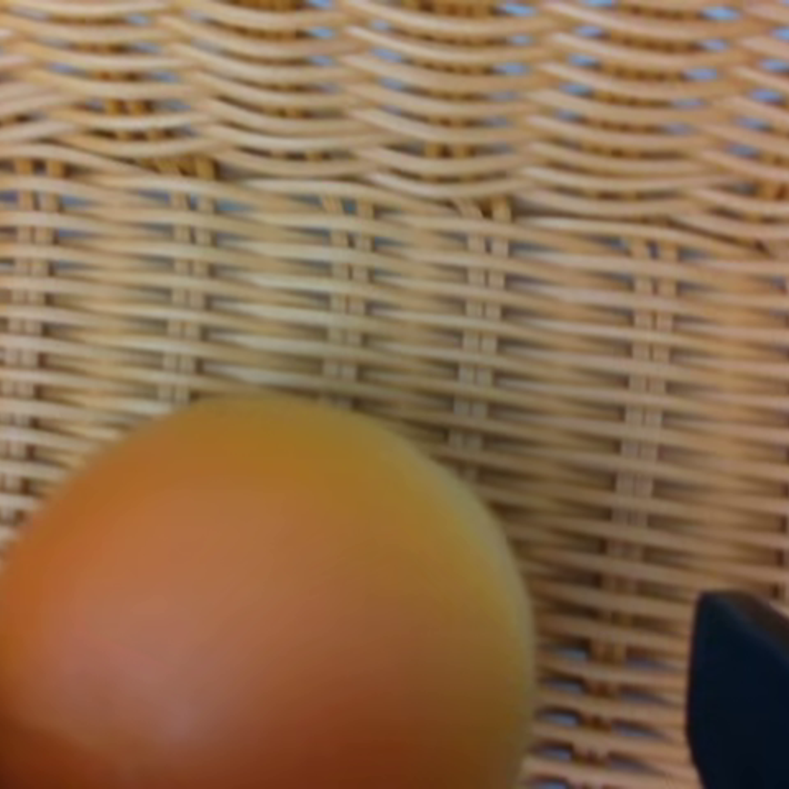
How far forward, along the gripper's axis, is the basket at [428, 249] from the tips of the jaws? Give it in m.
0.070 m.
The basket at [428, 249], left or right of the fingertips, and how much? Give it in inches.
Right 0.7 in.
